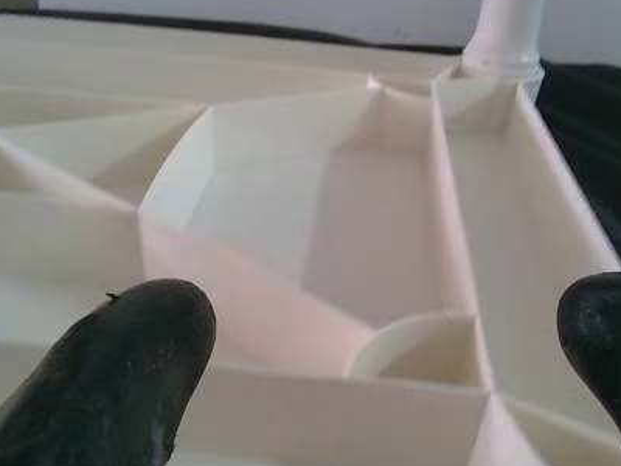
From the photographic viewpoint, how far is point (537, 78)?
1.498ft

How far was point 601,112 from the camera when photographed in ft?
1.575

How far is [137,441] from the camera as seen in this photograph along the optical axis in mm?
71

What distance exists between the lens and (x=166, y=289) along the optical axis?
0.311ft

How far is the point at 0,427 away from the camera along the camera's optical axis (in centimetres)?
6.3

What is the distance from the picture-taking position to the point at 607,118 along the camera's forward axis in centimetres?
47.9

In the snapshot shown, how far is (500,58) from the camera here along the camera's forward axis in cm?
46.0

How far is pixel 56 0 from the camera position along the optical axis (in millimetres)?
569

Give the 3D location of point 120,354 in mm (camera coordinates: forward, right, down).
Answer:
(74, -22, 14)

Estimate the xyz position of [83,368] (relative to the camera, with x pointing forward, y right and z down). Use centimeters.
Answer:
(7.0, -2.5, 1.5)

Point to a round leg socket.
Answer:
(418, 348)
